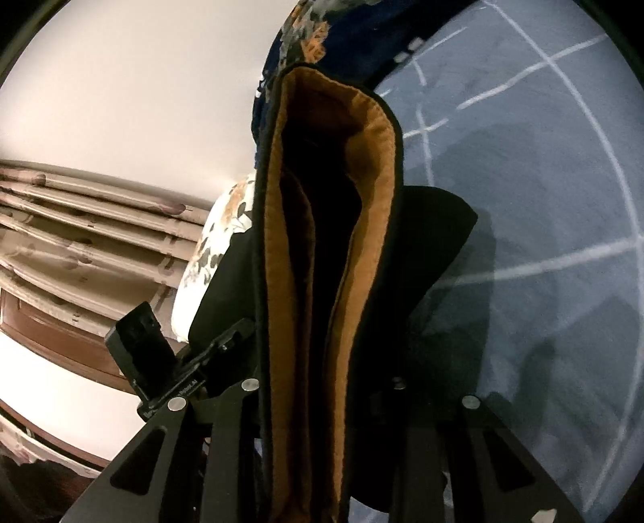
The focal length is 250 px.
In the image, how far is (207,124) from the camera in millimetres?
570

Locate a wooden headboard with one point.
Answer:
[64, 344]

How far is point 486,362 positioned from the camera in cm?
9.0

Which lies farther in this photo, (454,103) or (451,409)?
(454,103)

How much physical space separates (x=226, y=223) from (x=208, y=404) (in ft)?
2.364

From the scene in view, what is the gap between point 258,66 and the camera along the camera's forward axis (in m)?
0.388

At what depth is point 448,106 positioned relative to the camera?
13.7 cm

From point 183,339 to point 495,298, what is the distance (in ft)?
2.856

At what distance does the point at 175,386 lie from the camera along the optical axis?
177mm

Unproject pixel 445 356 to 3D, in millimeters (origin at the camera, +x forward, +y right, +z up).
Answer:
(111, 65, -43)

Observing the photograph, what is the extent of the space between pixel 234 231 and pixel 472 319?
0.656 m

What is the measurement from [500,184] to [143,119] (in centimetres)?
89.3

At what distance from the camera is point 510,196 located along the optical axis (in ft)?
0.306

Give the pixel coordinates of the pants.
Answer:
(290, 261)

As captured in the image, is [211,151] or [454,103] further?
[211,151]

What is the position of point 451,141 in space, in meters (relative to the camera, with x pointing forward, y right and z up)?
(0.134, 0.089, 0.089)

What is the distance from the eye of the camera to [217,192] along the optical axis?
0.946 m

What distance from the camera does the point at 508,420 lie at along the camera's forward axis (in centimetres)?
6.8

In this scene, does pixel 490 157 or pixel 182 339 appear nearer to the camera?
pixel 490 157
